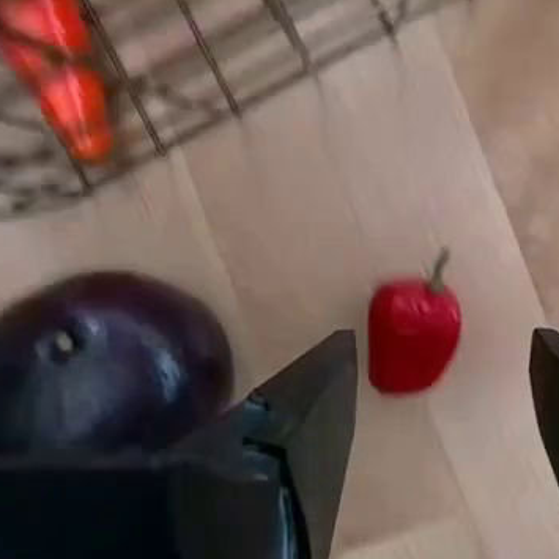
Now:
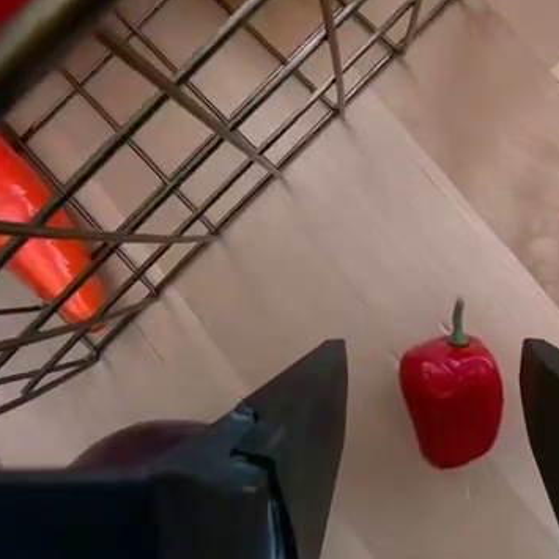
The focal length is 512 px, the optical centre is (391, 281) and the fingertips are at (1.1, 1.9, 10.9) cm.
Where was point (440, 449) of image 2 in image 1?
[386, 377]
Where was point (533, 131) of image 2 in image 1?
out of view
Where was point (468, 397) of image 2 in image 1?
[426, 339]
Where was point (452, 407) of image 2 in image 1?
[410, 344]
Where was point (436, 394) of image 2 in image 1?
[399, 330]
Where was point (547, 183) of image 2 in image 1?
out of view
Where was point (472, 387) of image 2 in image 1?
[433, 332]
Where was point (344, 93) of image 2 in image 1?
[404, 12]
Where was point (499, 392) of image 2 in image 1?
[455, 343]
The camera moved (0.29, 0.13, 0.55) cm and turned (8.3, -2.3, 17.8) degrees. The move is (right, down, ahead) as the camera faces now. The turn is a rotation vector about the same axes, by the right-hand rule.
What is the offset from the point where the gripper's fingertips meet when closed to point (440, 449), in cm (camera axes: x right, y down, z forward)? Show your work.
Match in image 1: (386, 377)
Lens distortion: small
Corrected for the turn = (386, 377) rotated by (-8.3, 2.3, -17.8) degrees = (449, 449)
Shift in x = 449 - 440 = 9 px, too small to triangulate
Estimated depth ~ 13.7 cm
Right of the camera = (x - centre x) * depth / focal length = (440 - 391) * 13.7 / 512 = 1.3 cm
Down from the camera = (y - centre y) * depth / focal length = (449 - 281) * 13.7 / 512 = 4.5 cm
From the fingertips = (right, down, depth) - fingertips = (1.3, 4.5, 13.7) - (1.1, 1.9, 10.9) = (0.2, 2.6, 2.8) cm
If I closed now, would that point be between the fingertips? no
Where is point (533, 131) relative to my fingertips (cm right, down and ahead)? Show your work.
Match in image 1: out of view, so can't triangulate
Estimated depth ~ 16.6 cm
Right of the camera = (x - centre x) * depth / focal length = (533 - 391) * 16.6 / 512 = 4.6 cm
Down from the camera = (y - centre y) * depth / focal length = (131 - 281) * 16.6 / 512 = -4.9 cm
From the fingertips = (right, down, depth) - fingertips = (4.6, -4.9, 16.6) - (1.1, 1.9, 10.9) = (3.5, -6.8, 5.7) cm
If I closed now, would that point be between the fingertips? no
